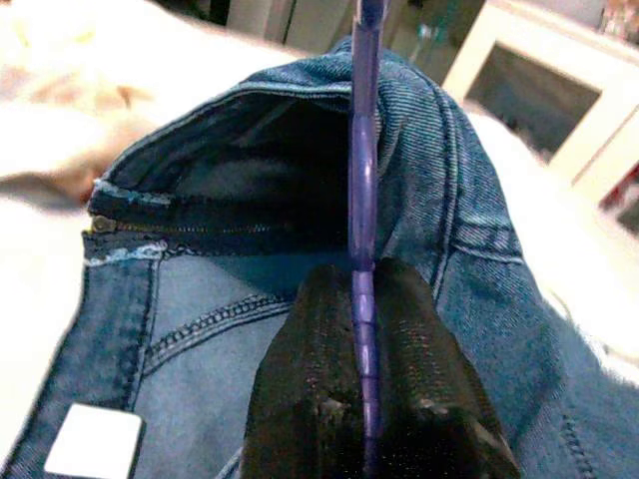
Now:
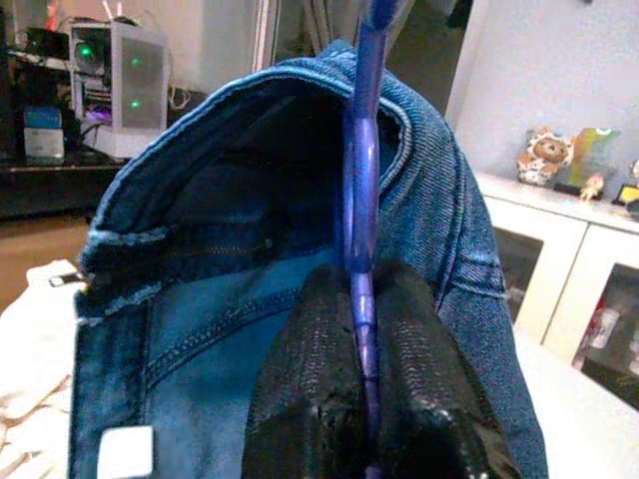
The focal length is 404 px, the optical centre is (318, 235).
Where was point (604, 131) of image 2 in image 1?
out of view
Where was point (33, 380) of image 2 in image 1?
[53, 26]
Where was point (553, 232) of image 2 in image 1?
[621, 81]
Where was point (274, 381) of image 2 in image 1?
on the gripper
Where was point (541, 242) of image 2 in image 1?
[602, 92]
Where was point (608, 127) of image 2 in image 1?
out of view
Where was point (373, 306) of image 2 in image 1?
on the gripper
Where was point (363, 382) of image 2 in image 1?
on the gripper
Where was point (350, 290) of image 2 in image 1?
on the gripper
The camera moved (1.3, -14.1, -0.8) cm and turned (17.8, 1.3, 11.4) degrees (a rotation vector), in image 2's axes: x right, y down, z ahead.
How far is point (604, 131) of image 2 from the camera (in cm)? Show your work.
Same point in image 1: out of view, so can't triangulate
Estimated depth ≈ 99.0 cm
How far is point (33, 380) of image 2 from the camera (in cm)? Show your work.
Same point in image 1: (53, 26)
Lens distortion: small
Without the rotation = (53, 26) rotated by (-17.8, -1.3, -11.4) degrees = (41, 216)
Disparity in y = 216 − 380 = -164 px
Pixels from centre = 216 − 235 = -19 px
Depth = (focal length × move down − pixels from centre × move ahead) ÷ disparity = (404 × (-14.1) − (-19) × (-0.8)) ÷ (-164) = (-5696.4 − 15.2) ÷ (-164) = -5711.6 ÷ (-164) = 34.8 cm
